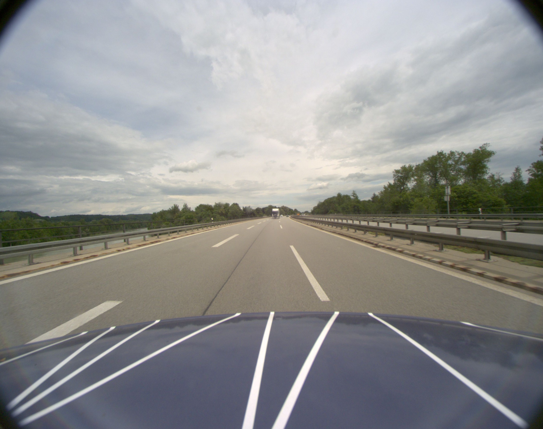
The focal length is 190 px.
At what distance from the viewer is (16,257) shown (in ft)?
18.0

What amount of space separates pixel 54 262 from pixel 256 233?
12.0 meters

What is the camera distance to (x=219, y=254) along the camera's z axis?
8.20 metres

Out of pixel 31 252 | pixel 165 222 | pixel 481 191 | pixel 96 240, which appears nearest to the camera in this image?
pixel 31 252

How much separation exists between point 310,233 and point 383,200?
71532 millimetres

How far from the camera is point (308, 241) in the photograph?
1085 centimetres

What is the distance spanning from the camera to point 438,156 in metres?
68.7

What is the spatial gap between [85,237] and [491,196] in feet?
244

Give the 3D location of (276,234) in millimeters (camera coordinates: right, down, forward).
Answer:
(304, 1425, 15356)

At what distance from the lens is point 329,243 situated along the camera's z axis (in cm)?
1011

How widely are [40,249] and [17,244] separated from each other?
4.25ft

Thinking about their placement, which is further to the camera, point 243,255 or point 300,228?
point 300,228

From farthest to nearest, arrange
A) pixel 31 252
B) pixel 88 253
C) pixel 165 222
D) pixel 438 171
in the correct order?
1. pixel 438 171
2. pixel 165 222
3. pixel 88 253
4. pixel 31 252

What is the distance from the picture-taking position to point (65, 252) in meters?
6.72

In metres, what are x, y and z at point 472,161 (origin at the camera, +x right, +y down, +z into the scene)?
(70.89, -19.50, 67.56)

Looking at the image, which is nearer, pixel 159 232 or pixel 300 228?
pixel 159 232

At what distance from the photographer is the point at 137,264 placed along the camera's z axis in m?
6.59

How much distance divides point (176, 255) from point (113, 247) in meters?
5.05

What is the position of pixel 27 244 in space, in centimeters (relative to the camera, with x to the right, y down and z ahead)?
(-858, 96, 667)

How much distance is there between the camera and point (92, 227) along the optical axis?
358 inches

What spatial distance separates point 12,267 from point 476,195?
7510cm

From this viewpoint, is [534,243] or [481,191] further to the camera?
[481,191]

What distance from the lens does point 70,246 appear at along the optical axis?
273 inches
